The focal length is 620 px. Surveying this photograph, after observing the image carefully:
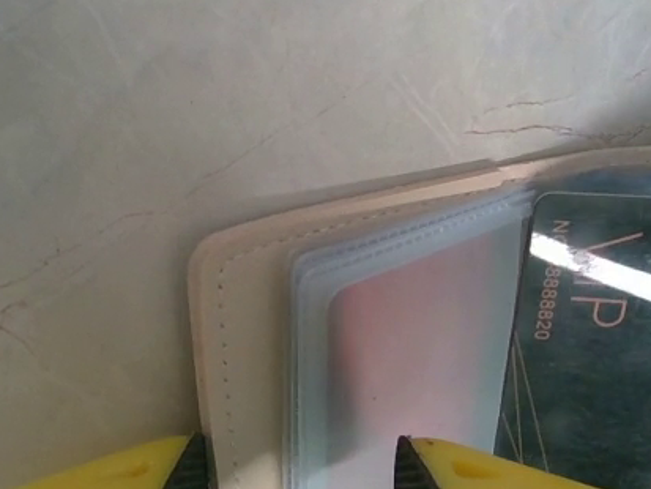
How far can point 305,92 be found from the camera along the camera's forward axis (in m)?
0.09

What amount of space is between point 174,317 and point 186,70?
0.111 feet

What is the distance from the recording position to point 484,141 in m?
0.11

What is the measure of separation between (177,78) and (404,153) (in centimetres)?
3.9

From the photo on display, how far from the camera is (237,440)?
3.74 inches

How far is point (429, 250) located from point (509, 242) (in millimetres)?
21

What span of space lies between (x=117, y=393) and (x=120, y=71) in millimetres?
44

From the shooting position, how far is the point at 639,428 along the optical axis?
127mm

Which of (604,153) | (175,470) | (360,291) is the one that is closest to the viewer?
(175,470)

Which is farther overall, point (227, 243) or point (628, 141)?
point (628, 141)

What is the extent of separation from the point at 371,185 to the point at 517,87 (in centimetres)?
3.2

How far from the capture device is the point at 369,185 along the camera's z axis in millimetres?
97

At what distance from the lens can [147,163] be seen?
7.6 centimetres

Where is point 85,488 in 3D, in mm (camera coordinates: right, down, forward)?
(-28, 28, 71)

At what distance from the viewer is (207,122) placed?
79 millimetres

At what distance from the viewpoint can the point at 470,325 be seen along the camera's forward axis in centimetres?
11.8

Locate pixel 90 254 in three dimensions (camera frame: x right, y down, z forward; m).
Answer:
(-0.030, 0.001, 0.077)

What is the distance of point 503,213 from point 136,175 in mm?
66

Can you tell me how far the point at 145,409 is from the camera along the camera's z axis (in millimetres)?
89

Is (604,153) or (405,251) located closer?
(405,251)

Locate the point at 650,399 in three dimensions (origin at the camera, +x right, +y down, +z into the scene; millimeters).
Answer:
(64, 31, 125)

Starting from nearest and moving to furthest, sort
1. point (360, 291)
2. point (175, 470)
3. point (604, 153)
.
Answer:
point (175, 470) → point (360, 291) → point (604, 153)

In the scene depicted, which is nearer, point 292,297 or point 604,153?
point 292,297
